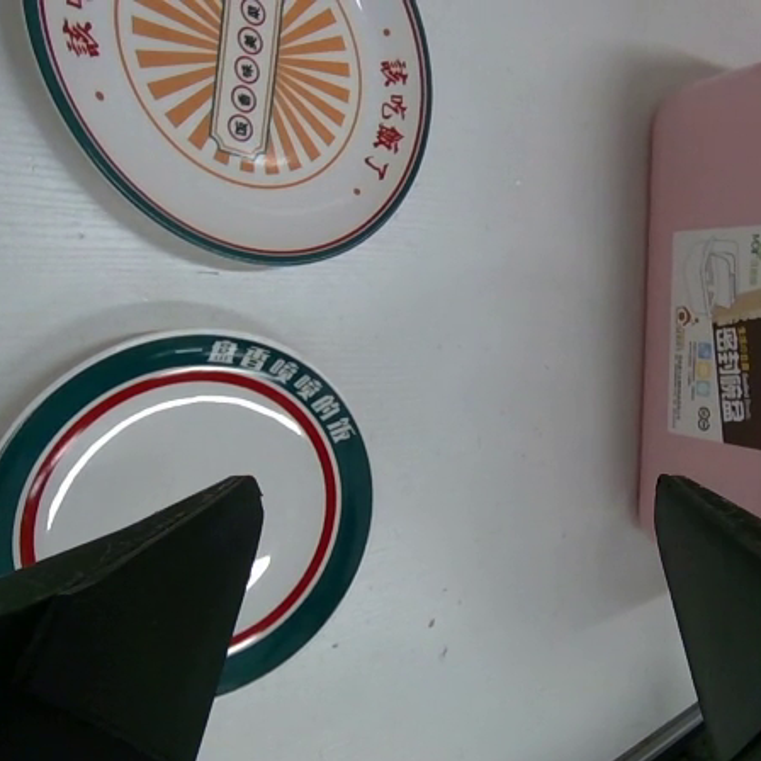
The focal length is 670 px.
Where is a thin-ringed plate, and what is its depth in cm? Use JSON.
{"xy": [260, 126], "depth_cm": 30.5}
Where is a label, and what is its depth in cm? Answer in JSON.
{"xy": [724, 267], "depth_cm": 45.4}
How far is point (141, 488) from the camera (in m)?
0.293
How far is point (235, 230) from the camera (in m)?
0.298
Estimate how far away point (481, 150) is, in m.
0.396
